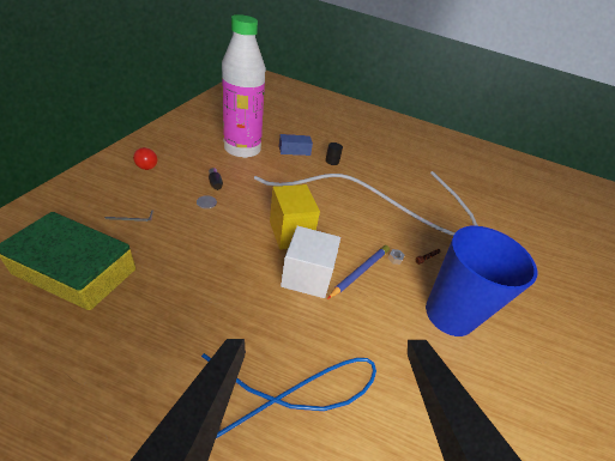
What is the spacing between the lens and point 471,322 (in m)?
0.33

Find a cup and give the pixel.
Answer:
(471,292)

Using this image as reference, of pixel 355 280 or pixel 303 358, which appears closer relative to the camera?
pixel 303 358

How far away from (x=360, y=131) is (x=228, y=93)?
0.866ft

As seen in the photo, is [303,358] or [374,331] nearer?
[303,358]

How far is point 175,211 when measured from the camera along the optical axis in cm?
42.8

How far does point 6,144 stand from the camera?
58.89 inches

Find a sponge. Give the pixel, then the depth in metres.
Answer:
[67,259], 0.314 metres

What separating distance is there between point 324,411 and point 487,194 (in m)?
0.44

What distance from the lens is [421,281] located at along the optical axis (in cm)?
39.9

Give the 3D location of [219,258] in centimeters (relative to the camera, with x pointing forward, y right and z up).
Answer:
(38.4, -9.3, -3.0)

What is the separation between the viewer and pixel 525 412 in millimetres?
301

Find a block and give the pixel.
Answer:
[291,212]

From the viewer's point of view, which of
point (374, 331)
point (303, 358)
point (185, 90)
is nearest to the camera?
point (303, 358)

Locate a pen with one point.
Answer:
[359, 271]

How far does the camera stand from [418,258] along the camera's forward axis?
16.32 inches

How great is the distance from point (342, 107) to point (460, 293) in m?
0.51

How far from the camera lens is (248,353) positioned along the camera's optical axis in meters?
0.31

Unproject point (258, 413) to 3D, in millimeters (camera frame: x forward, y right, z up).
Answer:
(273, -38, -143)

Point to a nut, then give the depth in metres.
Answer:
(398, 258), 0.410 metres

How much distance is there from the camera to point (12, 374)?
10.74 inches

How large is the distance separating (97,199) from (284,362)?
291 millimetres

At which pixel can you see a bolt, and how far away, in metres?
(426,256), 0.420 metres
